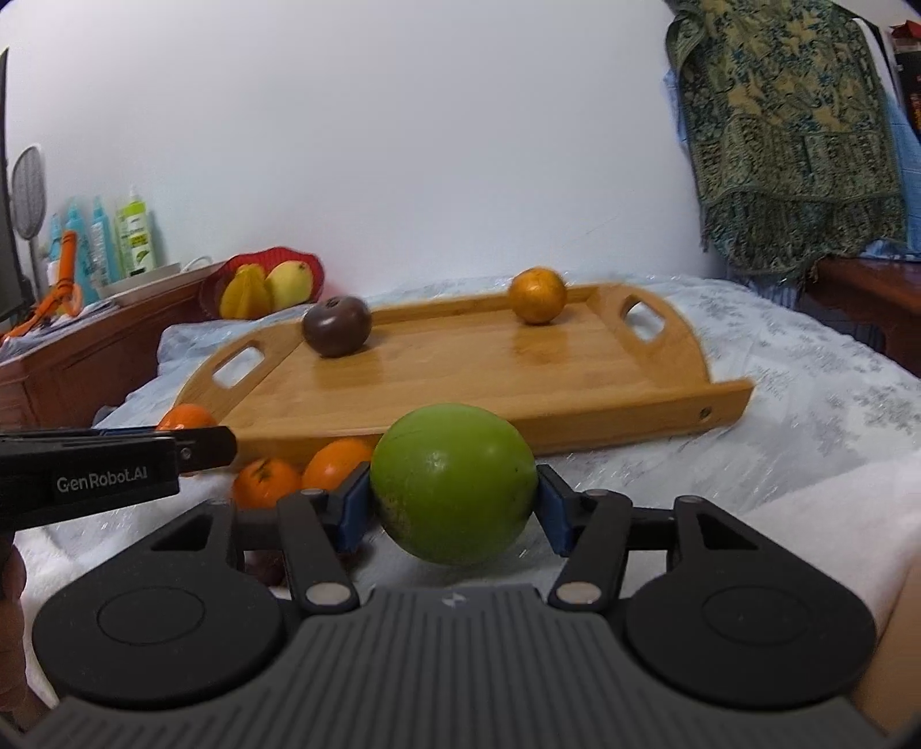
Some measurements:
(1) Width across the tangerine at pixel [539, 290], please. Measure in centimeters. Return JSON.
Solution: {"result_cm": 4.9}
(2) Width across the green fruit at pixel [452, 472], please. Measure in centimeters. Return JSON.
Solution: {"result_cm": 4.8}
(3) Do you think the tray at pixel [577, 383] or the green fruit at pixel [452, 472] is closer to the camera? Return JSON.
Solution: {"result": "green fruit"}
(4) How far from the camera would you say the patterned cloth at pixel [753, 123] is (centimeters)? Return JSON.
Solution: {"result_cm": 49.9}
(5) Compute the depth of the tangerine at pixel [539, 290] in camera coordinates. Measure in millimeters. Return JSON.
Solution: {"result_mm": 351}
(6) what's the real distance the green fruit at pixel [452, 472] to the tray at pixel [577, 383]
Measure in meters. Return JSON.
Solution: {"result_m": 0.170}
